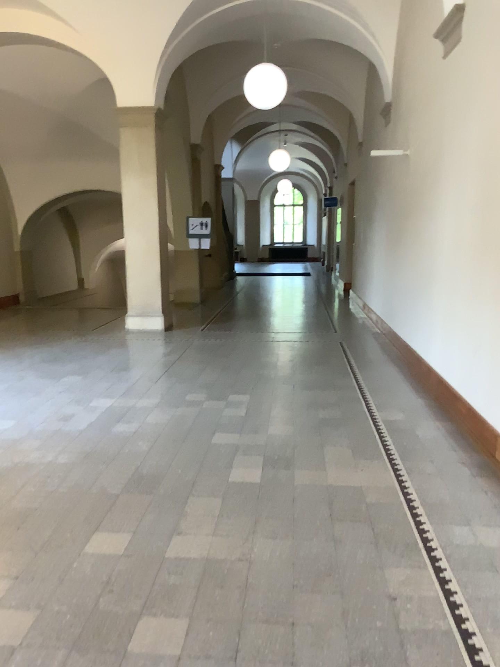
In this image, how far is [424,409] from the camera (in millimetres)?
4691

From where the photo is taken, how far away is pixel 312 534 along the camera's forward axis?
281 cm

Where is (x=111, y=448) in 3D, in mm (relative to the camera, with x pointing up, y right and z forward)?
(-868, -975, 3938)

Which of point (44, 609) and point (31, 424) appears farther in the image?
point (31, 424)

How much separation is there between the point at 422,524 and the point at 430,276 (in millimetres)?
2623

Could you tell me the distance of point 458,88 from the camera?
14.0 ft

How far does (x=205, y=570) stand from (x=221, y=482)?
92 centimetres

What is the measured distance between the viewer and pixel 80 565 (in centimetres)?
254

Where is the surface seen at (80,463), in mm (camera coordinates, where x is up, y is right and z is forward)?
(-914, -1117, 3676)

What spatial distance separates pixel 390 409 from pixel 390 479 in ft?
4.50

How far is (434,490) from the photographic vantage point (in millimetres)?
3291

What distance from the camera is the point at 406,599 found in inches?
90.5

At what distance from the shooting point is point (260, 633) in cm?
212

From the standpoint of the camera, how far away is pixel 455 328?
4.38m

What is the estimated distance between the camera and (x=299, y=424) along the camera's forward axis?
14.4ft

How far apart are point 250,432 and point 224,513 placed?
1.23 m

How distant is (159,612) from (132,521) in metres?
0.78

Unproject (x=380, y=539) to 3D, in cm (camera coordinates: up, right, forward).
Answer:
(-106, 65, 276)

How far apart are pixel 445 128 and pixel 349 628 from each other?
3919 millimetres
